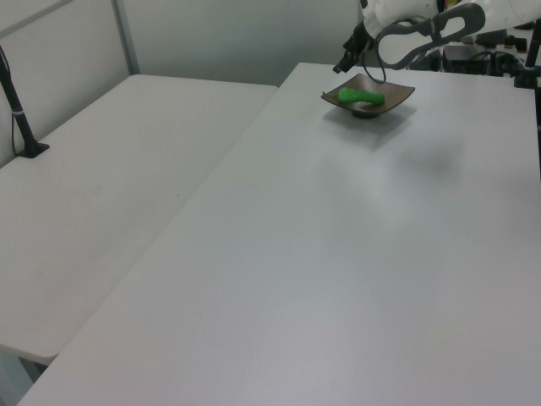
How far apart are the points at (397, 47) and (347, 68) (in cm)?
24.7
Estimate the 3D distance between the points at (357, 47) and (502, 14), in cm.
41.4
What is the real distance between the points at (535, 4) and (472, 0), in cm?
11.8
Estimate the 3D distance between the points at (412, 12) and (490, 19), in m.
0.22
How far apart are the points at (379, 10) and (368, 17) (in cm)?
4.0
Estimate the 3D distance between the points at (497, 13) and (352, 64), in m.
0.42
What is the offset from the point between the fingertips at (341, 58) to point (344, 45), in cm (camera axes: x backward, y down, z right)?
-1.1, -4.2, 1.1
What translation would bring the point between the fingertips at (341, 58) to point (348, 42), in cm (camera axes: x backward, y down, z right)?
0.3, -4.5, 2.1
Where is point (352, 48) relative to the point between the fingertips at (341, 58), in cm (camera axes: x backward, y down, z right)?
9.0, -0.2, 1.7
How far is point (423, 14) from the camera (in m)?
1.20
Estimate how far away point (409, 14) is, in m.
1.21
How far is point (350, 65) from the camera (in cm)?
138.4
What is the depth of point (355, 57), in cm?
136.2
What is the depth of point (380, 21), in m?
1.26
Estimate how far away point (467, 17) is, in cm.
104.3
